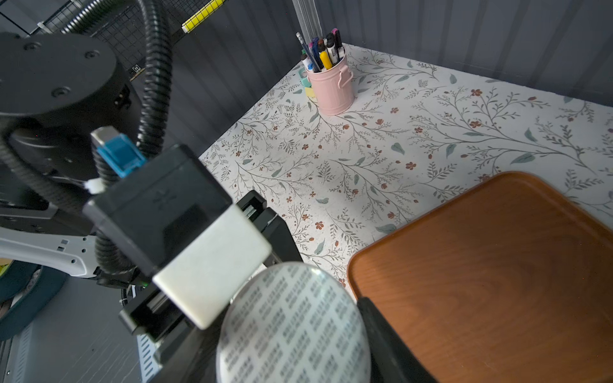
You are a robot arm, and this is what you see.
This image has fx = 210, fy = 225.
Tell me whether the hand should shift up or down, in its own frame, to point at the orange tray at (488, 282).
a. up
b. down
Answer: b. down
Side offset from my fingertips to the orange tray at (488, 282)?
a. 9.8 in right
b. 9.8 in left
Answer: a. 9.8 in right
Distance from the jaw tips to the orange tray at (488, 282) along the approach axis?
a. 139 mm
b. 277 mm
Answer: a. 139 mm
